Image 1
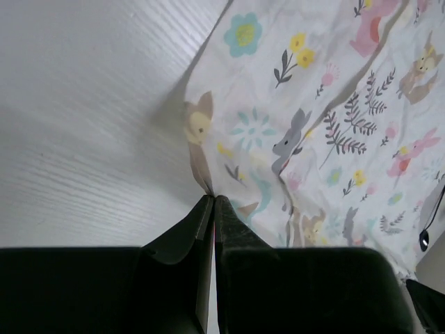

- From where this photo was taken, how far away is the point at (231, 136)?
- 7.7 inches
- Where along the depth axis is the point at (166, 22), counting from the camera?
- 5.7 inches
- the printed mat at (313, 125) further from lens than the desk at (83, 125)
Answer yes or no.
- yes
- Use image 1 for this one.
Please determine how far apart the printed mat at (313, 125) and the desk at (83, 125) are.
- 7.2 inches
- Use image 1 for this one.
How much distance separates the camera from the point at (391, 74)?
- 10.6 inches
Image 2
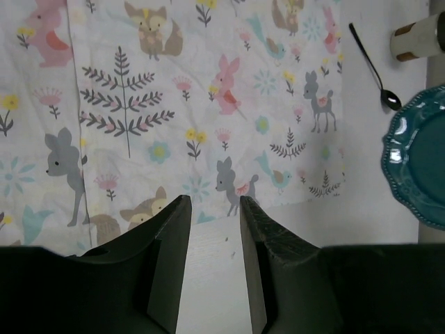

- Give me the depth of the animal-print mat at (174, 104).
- 12.9 inches
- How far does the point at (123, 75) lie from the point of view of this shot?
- 11.6 inches
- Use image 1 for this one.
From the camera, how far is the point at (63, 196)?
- 6.1 inches
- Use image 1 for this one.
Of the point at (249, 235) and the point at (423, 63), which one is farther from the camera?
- the point at (423, 63)
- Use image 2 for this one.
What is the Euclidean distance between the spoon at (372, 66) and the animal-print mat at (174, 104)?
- 16.8 inches
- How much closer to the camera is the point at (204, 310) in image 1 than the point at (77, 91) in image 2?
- 7.5 inches
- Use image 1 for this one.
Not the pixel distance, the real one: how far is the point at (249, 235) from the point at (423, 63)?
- 12.5 inches
